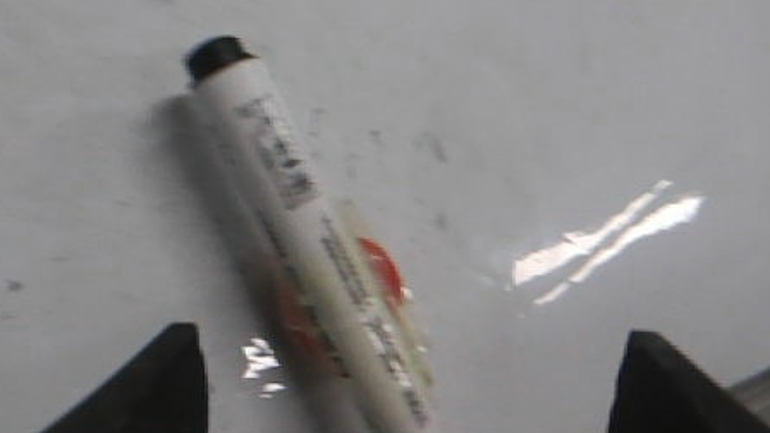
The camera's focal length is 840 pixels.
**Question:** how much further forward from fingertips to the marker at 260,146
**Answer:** ~7.1 cm

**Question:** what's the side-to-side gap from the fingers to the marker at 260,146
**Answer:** 3.1 cm to the left

